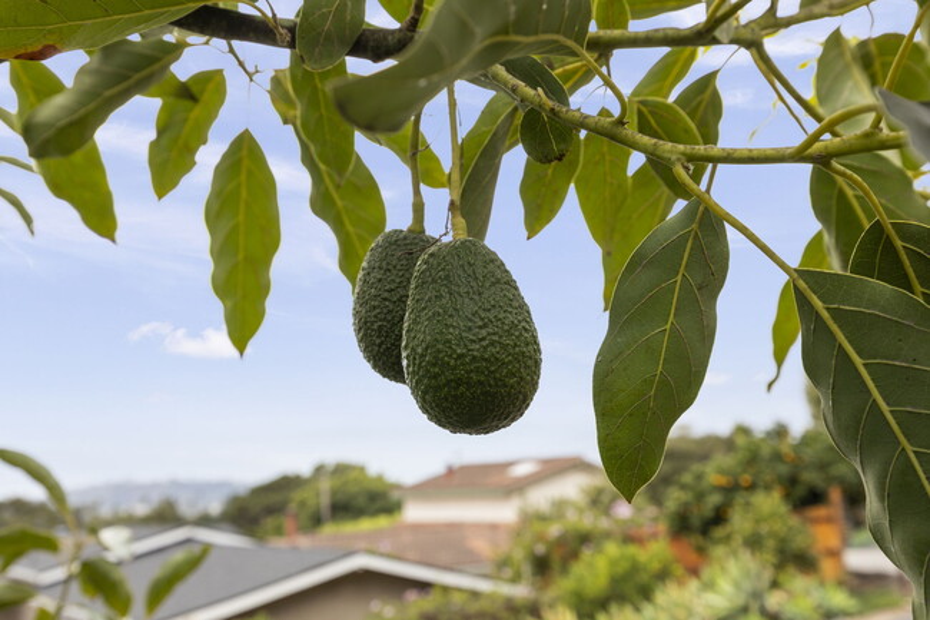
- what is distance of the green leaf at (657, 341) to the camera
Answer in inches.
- 30.1 inches
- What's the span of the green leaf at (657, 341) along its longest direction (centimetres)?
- 15.5 centimetres
